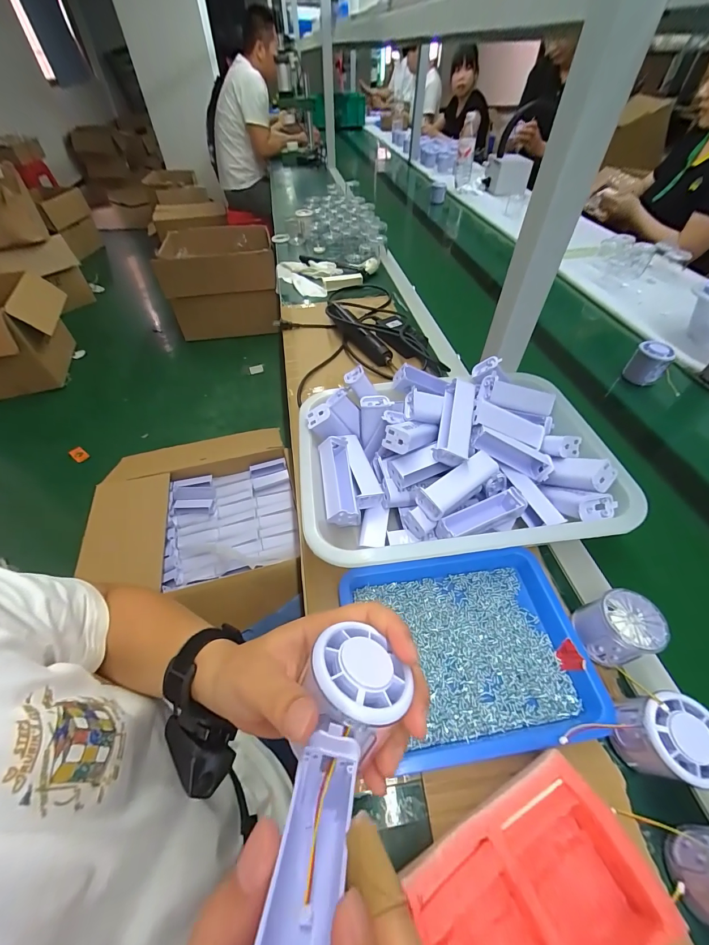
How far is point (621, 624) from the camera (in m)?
0.31
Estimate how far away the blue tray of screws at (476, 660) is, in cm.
34.1
